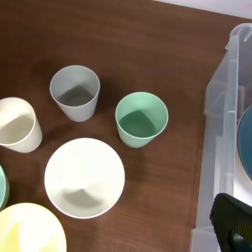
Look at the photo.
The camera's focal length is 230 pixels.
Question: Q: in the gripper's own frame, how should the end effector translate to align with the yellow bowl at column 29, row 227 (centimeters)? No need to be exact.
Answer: Left: 12 cm; down: 23 cm.

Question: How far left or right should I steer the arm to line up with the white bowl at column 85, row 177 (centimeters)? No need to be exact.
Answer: Left: 3 cm.

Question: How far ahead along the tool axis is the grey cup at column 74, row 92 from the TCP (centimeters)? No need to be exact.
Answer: 34 cm.

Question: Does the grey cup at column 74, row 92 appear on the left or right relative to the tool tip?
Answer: Left.

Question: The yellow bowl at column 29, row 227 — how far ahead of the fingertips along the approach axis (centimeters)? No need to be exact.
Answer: 18 cm.

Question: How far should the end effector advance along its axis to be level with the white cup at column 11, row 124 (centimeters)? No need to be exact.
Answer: 27 cm.

